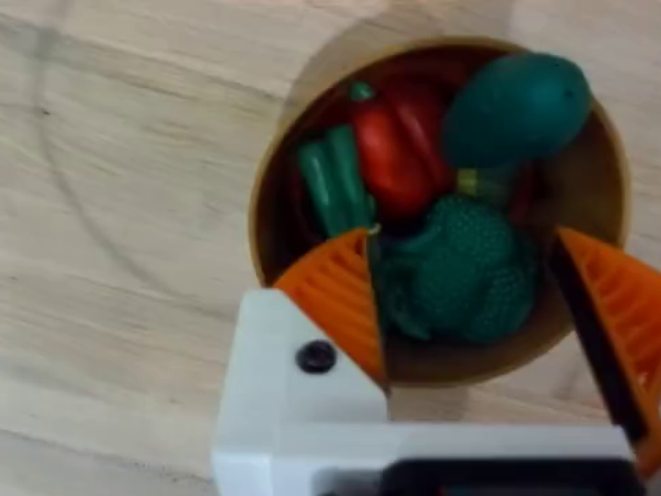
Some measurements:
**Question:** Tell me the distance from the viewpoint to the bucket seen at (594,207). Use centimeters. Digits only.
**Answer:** 18

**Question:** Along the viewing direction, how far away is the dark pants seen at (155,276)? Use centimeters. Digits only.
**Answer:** Dark pants not visible

